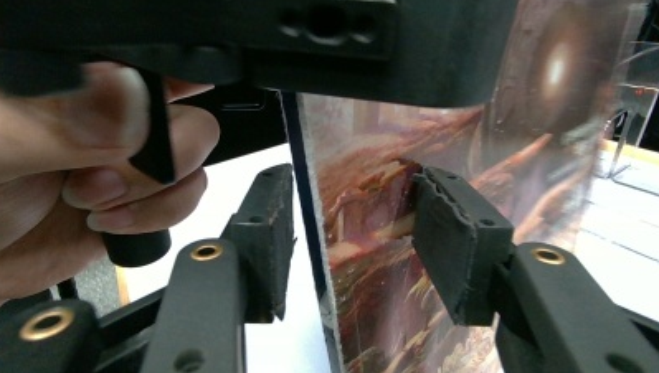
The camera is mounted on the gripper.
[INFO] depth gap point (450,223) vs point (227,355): 31 millimeters
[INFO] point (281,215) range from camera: 84 millimeters
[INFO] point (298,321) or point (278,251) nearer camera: point (278,251)
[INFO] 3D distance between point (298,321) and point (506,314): 193 millimeters
